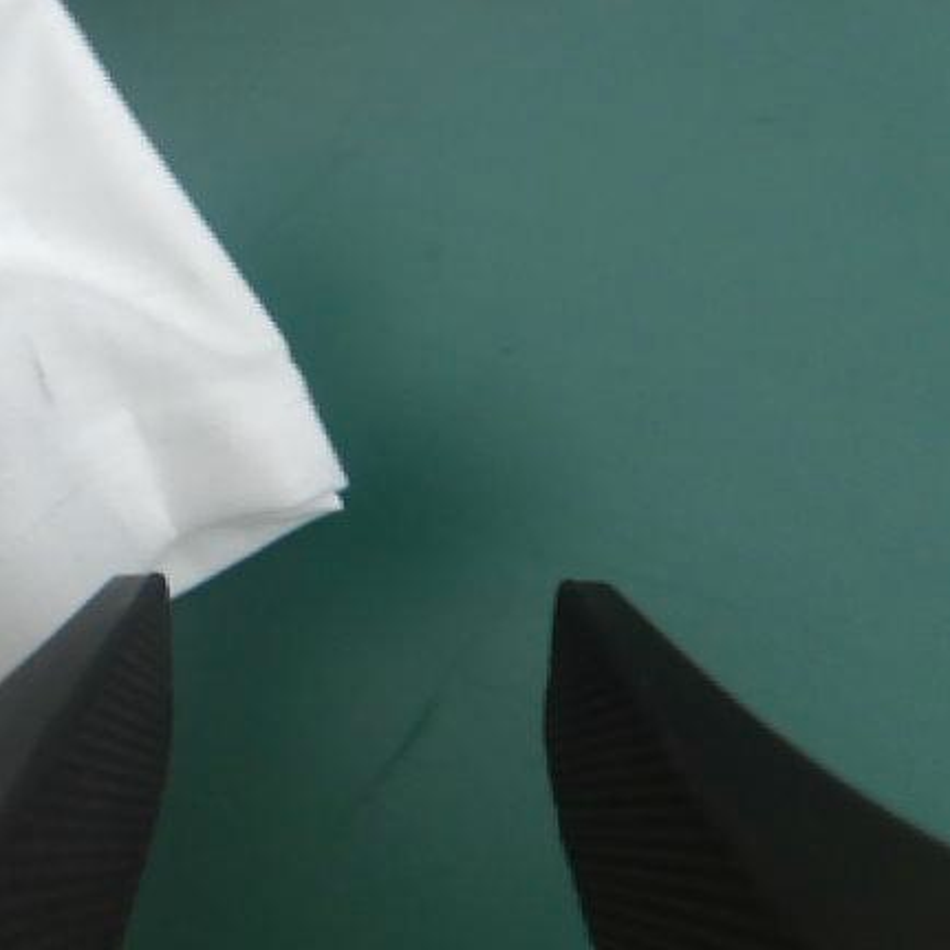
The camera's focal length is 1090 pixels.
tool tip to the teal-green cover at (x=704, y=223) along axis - 8.3 centimetres
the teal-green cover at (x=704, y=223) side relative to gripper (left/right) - Right
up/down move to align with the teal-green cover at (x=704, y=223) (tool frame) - Up 3.0 centimetres
